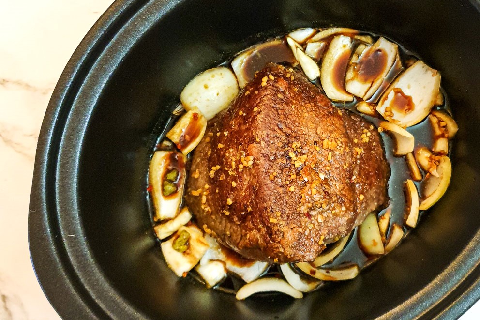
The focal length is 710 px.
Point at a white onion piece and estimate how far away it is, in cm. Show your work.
Location: (162, 182)
Edges: (165, 219), (168, 150)
Span in pixels = sqrt((168 - 165)^2 + (219 - 150)^2) = 69 px
Actual span: about 4.9 cm
Depth = focal length * actual span / span in pixels = 710 * 4.9 / 69 = 50.4 cm
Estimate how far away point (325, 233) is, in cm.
45.6
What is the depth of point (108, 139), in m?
0.457
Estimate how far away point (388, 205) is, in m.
0.494
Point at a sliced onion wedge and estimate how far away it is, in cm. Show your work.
Location: (267, 288)
Edges: (236, 291), (301, 292)
Span in pixels = sqrt((301 - 236)^2 + (292 - 291)^2) = 65 px
Actual span: about 4.4 cm
Depth = focal length * actual span / span in pixels = 710 * 4.4 / 65 = 48.1 cm
